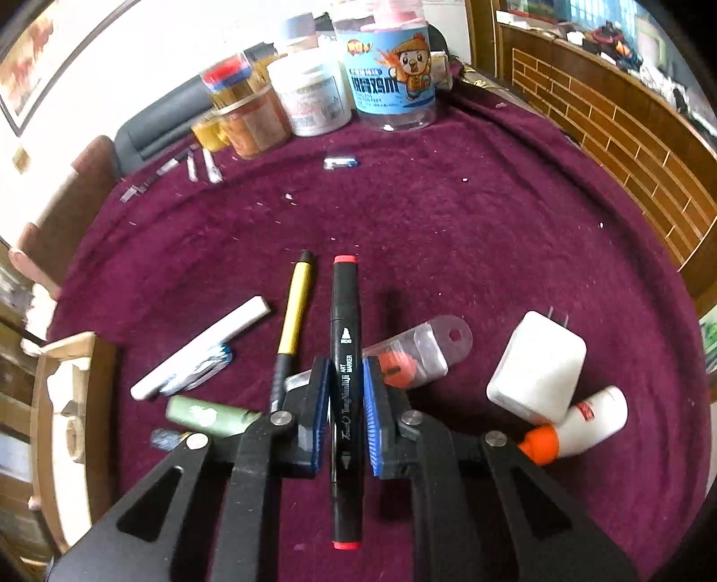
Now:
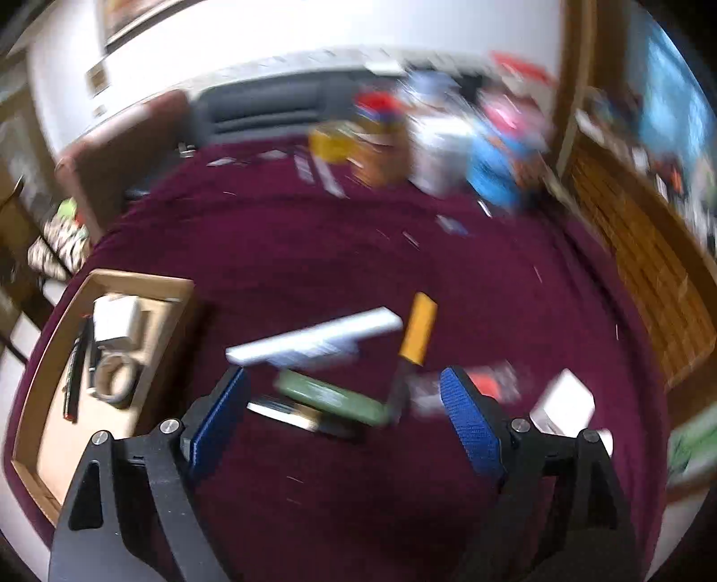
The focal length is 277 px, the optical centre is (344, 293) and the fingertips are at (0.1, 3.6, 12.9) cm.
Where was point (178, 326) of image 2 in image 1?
[91, 379]
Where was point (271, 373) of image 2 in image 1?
[164, 402]
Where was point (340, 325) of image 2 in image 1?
[213, 331]
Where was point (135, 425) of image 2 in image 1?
[86, 477]
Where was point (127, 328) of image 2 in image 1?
[72, 391]
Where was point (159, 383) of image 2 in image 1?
[98, 434]
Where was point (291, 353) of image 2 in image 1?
[175, 377]
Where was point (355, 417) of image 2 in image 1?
[223, 433]
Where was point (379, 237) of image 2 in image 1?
[255, 209]
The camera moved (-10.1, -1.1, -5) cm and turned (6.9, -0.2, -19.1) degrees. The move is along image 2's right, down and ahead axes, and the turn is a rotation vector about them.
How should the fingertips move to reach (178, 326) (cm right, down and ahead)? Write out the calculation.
In image 1: (91, 379)
Lens distortion: too large to triangulate
Estimated depth ≈ 21.1 cm
Right of the camera ≈ -14.7 cm
Down from the camera ≈ 2.9 cm
From the fingertips = (right, down, depth) - fingertips = (-14.7, 2.9, 21.1) - (0.1, 3.6, 12.9) = (-14.8, -0.7, 8.2) cm
Would closing now pinch that exact spot? no
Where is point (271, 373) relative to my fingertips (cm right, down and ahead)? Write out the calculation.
In image 1: (164, 402)
Lens distortion: too large to triangulate
Estimated depth ≈ 21.3 cm
Right of the camera ≈ -5.9 cm
Down from the camera ≈ 6.5 cm
From the fingertips = (right, down, depth) - fingertips = (-5.9, 6.5, 21.3) - (0.1, 3.6, 12.9) = (-6.0, 2.9, 8.4) cm
Would closing now pinch that exact spot? no
